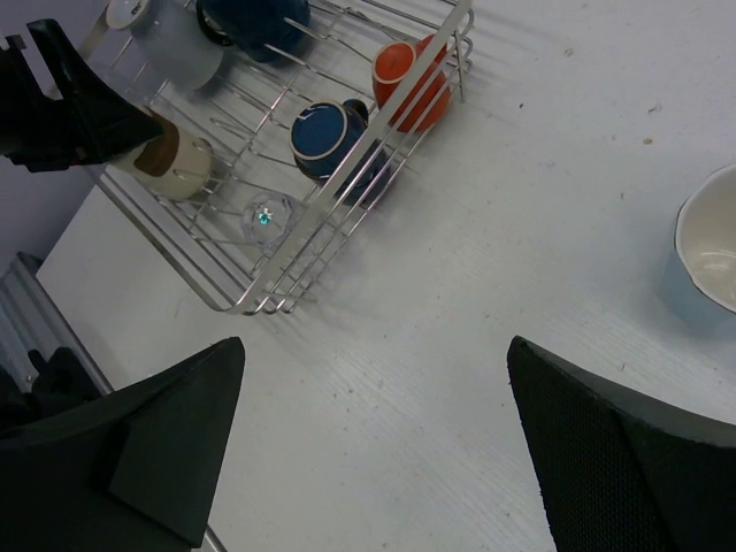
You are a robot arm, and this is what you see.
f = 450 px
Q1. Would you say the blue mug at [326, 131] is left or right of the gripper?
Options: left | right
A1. left

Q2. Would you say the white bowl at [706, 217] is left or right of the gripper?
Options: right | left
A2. right

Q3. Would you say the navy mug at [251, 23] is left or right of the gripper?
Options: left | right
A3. left

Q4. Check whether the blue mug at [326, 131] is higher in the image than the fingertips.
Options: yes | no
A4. yes

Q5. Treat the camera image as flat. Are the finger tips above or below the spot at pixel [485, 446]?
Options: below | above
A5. above

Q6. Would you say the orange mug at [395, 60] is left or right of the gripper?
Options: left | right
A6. right

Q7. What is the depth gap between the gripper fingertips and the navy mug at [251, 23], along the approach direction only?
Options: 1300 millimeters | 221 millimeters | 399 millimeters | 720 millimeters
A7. 399 millimeters

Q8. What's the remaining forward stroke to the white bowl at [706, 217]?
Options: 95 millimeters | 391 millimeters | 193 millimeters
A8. 95 millimeters

